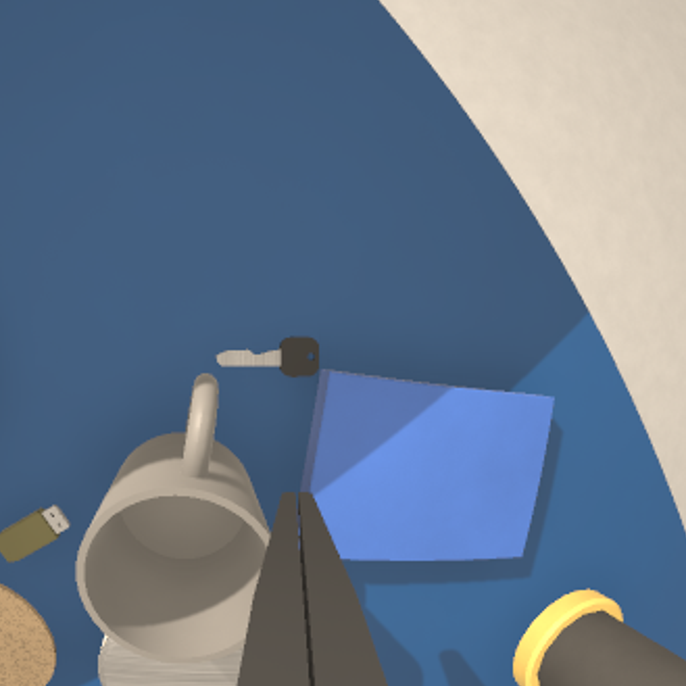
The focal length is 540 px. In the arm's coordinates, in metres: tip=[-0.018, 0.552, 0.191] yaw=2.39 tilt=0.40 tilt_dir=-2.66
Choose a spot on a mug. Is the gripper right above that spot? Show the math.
Mug: at (176, 547)
Where the gripper would land: (258, 434)
Gap right in the image ~ -0.044 m
Gap up in the image ~ -0.063 m
Image right, in the arm's axes = (cos(yaw), sin(yaw)) = (cos(2.39), sin(2.39)) = (-0.731, 0.683)
Image up, in the arm's axes = (-sin(yaw), cos(yaw)) = (-0.683, -0.731)
Move = gap right * image right + gap up * image up = -0.044 * (-0.731, 0.683) + (-0.063) * (-0.683, -0.731) = (0.075, 0.016) m
New position = tip + move = (-0.018, 0.552) + (0.075, 0.016) = (0.057, 0.568) m
Length of the move = sqrt(0.075**2 + 0.016**2) = 0.077 m
Lined up (within 0.02 m)? 0.077 >= 0.02, so no
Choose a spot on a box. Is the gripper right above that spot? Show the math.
Box: at (424, 468)
Where the gripper would land: (258, 434)
Gap right in the image ~ 0.086 m
Gap up in the image ~ -0.019 m
Image right, in the arm's axes = (cos(yaw), sin(yaw)) = (cos(2.39), sin(2.39)) = (-0.731, 0.683)
Image up, in the arm's axes = (-sin(yaw), cos(yaw)) = (-0.683, -0.731)
Move = gap right * image right + gap up * image up = 0.086 * (-0.731, 0.683) + (-0.019) * (-0.683, -0.731) = (-0.050, 0.073) m
New position = tip + move = (-0.018, 0.552) + (-0.050, 0.073) = (-0.068, 0.625) m
Length of the move = sqrt((-0.050)**2 + 0.073**2) = 0.088 m
Lined up (within 0.02 m)? 0.088 >= 0.02, so no
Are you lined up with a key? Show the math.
Key: at (282, 357)
Where the gripper would land: (258, 434)
Gap right in the image ~ 0.013 m
Gap up in the image ~ 0.041 m
Image right, in the arm's axes = (cos(yaw), sin(yaw)) = (cos(2.39), sin(2.39)) = (-0.731, 0.683)
Image up, in the arm's axes = (-sin(yaw), cos(yaw)) = (-0.683, -0.731)
Move = gap right * image right + gap up * image up = 0.013 * (-0.731, 0.683) + 0.041 * (-0.683, -0.731) = (-0.038, -0.021) m
New position = tip + move = (-0.018, 0.552) + (-0.038, -0.021) = (-0.056, 0.531) m
Length of the move = sqrt((-0.038)**2 + (-0.021)**2) = 0.043 m
Lined up (within 0.02 m)? 0.043 >= 0.02, so no
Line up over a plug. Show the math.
Plug: at (32, 532)
Where the gripper would land: (258, 434)
Gap right in the image ~ -0.121 m
Gap up in the image ~ -0.057 m
Image right, in the arm's axes = (cos(yaw), sin(yaw)) = (cos(2.39), sin(2.39)) = (-0.731, 0.683)
Image up, in the arm's axes = (-sin(yaw), cos(yaw)) = (-0.683, -0.731)
Move = gap right * image right + gap up * image up = -0.121 * (-0.731, 0.683) + (-0.057) * (-0.683, -0.731) = (0.127, -0.041) m
New position = tip + move = (-0.018, 0.552) + (0.127, -0.041) = (0.109, 0.511) m
Length of the move = sqrt(0.127**2 + (-0.041)**2) = 0.133 m
Lined up before the move (within 0.02 m)? 0.133 >= 0.02, so no
